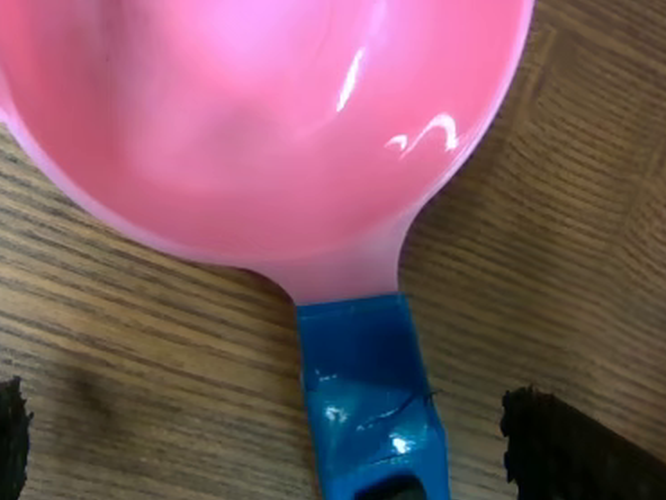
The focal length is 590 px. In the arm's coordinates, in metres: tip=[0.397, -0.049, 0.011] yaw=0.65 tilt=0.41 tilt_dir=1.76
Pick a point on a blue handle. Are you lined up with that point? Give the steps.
Blue handle: at (377, 428)
Going straight down, the gripper lands at: (254, 372)
Error right in the picture ~ 0.018 m
Error up in the picture ~ -0.004 m
Picture right, in the arm's axes = (cos(yaw), sin(yaw)) = (cos(0.65), sin(0.65)) = (0.796, 0.605)
Picture up, in the arm's axes = (-sin(yaw), cos(yaw)) = (-0.605, 0.796)
Move = error right * picture right + error up * picture up = 0.018 * (0.796, 0.605) + (-0.004) * (-0.605, 0.796) = (0.017, 0.008) m
Goal = tip + move = (0.397, -0.049) + (0.017, 0.008) = (0.414, -0.041) m
Length of the move = sqrt(0.017**2 + 0.008**2) = 0.019 m
Lined up (within 0.02 m)? 0.019 < 0.02, so yes
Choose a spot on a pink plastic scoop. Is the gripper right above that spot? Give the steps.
Pink plastic scoop: at (236, 56)
Going straight down, the gripper lands at: (254, 372)
Error right in the picture ~ -0.004 m
Error up in the picture ~ 0.061 m
Picture right, in the arm's axes = (cos(yaw), sin(yaw)) = (cos(0.65), sin(0.65)) = (0.796, 0.605)
Picture up, in the arm's axes = (-sin(yaw), cos(yaw)) = (-0.605, 0.796)
Move = error right * picture right + error up * picture up = -0.004 * (0.796, 0.605) + 0.061 * (-0.605, 0.796) = (-0.040, 0.046) m
Goal = tip + move = (0.397, -0.049) + (-0.040, 0.046) = (0.357, -0.003) m
Length of the move = sqrt((-0.040)**2 + 0.046**2) = 0.061 m
Lined up (within 0.02 m)? 0.061 >= 0.02, so no
